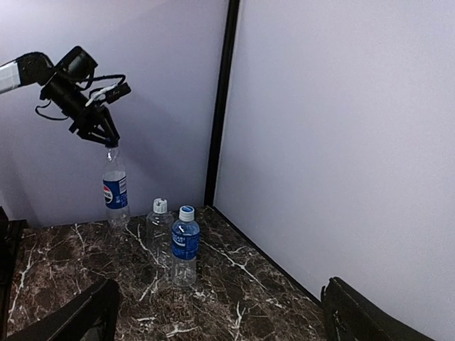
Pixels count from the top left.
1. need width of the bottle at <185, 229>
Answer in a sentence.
That'd be about 5.8 cm.
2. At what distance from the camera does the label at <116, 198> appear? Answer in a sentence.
It's 53.8 cm away.
